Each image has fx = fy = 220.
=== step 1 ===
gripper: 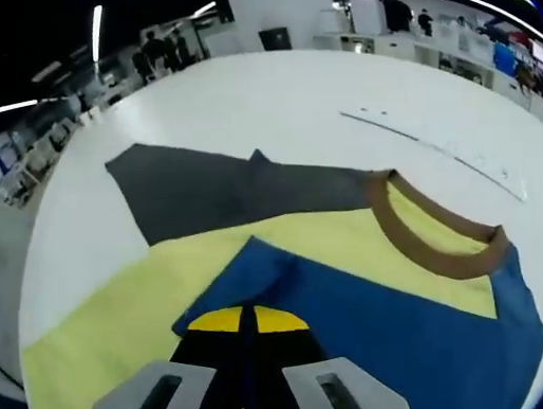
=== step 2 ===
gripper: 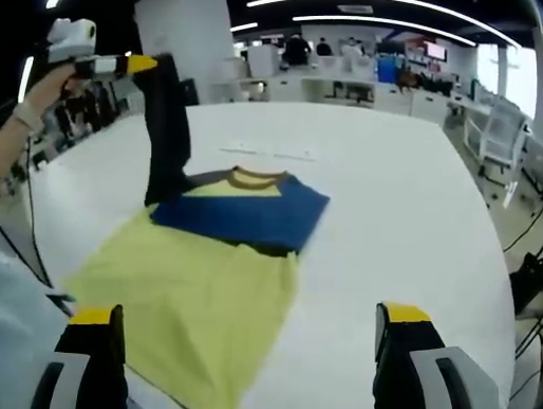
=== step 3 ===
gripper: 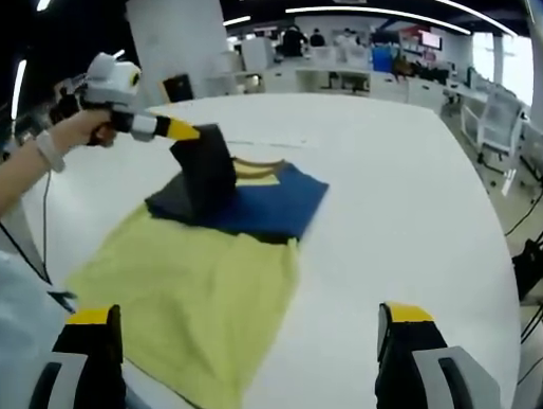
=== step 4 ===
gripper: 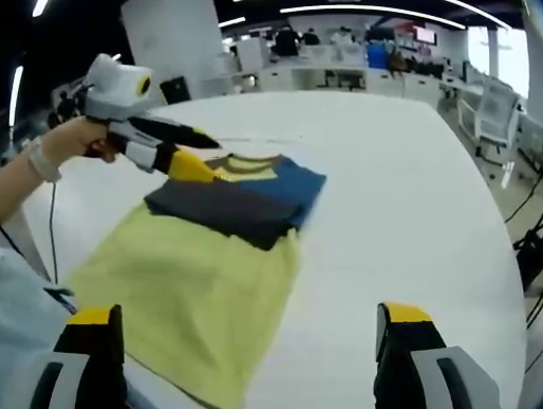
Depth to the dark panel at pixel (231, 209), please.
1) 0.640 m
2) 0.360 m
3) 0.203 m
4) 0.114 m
2
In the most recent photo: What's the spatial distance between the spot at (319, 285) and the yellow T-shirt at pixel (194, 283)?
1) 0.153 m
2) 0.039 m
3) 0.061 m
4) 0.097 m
1
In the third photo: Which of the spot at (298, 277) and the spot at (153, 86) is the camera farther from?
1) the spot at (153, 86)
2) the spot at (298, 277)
1
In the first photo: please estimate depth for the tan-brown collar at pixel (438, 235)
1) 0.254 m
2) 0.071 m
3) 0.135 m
3
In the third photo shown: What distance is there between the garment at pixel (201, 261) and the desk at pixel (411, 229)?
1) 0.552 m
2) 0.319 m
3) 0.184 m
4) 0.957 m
2
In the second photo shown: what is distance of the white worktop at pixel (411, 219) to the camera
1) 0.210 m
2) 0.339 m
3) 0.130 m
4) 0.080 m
2
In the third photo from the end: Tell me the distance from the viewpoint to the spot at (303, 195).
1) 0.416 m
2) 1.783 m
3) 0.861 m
1
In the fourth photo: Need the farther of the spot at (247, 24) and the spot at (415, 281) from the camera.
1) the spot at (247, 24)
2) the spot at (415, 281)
1
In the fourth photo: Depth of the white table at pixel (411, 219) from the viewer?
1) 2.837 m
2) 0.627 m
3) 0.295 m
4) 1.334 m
3
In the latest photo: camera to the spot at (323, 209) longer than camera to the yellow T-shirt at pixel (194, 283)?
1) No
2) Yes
2
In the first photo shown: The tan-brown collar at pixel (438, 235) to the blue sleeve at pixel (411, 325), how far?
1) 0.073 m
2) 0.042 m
1
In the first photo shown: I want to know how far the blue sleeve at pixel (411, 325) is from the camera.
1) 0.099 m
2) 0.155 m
1
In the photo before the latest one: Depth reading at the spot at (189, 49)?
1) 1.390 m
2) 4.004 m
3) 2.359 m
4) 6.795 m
3
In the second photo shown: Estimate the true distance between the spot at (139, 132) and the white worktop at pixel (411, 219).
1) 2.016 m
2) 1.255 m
2
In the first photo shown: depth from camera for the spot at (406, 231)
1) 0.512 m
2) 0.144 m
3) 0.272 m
2
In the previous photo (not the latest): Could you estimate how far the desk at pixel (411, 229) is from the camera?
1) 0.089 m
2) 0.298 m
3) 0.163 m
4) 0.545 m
2
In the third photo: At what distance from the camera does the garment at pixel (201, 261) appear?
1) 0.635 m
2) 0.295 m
2
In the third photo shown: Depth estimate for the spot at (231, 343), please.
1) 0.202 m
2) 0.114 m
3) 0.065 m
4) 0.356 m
1
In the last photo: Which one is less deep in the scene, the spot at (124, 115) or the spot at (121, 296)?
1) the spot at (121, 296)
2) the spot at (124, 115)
2
